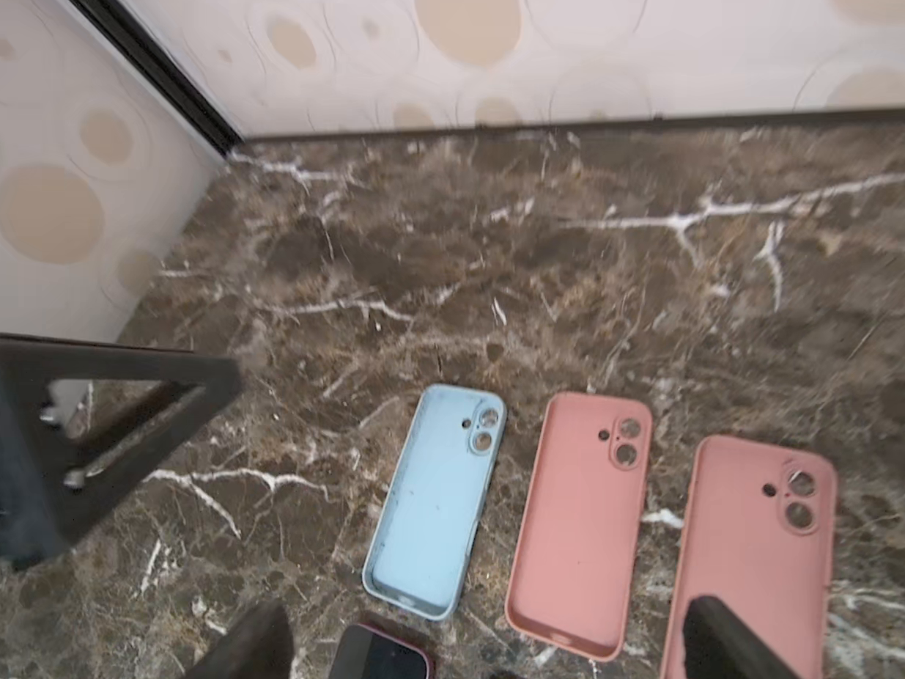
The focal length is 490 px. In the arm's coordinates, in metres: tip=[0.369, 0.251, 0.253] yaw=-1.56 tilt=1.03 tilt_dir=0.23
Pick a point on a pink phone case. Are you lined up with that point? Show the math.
Pink phone case: at (753, 561)
Where the gripper would land, going straight down: (622, 639)
Gap right in the picture: about 0.079 m
Gap up in the picture: about 0.035 m
Picture right, in the arm's axes = (cos(yaw), sin(yaw)) = (cos(-1.56), sin(-1.56)) = (0.011, -1.000)
Picture up, in the arm's axes = (-sin(yaw), cos(yaw)) = (1.000, 0.011)
Move = gap right * picture right + gap up * picture up = 0.079 * (0.011, -1.000) + 0.035 * (1.000, 0.011) = (0.036, -0.079) m
Target = tip + move = (0.369, 0.251) + (0.036, -0.079) = (0.405, 0.172) m
Distance to move = sqrt(0.036^2 + (-0.079)^2) = 0.087 m
Lined up (within 0.02 m)? 0.087 >= 0.02, so no
